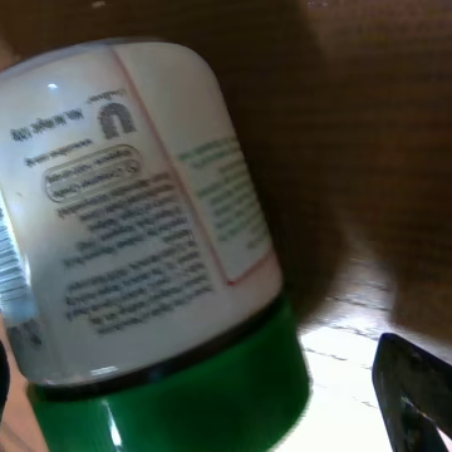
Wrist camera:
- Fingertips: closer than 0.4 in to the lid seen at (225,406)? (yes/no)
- No.
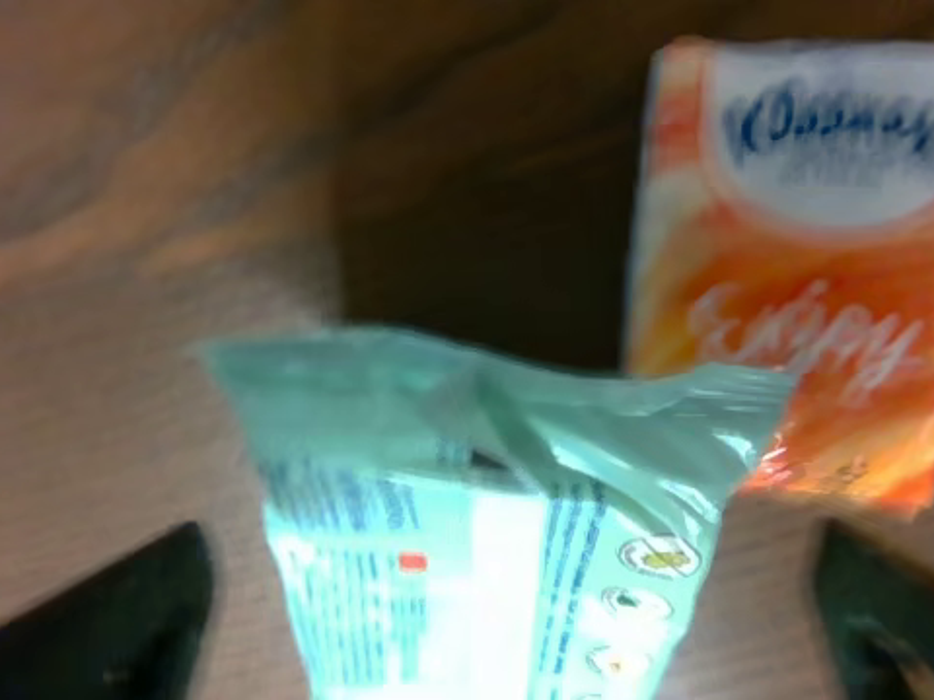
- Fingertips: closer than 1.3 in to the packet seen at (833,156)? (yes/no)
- No.
